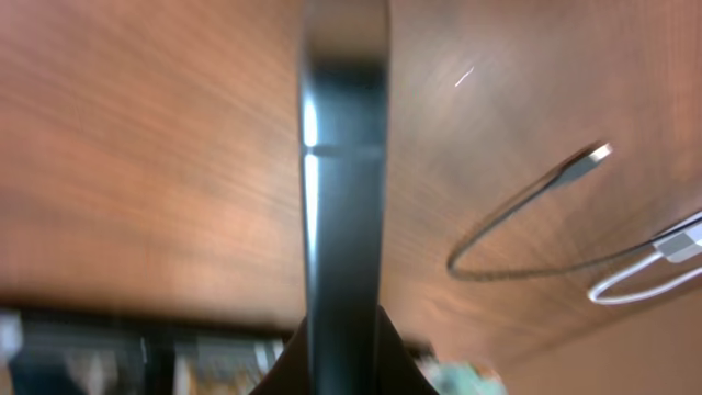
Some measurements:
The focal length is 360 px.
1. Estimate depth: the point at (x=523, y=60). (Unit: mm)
Roughly 169 mm.
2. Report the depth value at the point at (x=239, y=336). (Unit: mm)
Around 357 mm.
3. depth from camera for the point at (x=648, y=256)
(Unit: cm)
Roughly 44.0 cm from the viewpoint.
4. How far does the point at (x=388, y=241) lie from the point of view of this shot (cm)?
Approximately 28.0 cm.
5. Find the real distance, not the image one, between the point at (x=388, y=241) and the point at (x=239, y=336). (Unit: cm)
approx 19.2 cm
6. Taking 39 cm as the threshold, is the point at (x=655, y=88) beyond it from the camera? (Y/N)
N
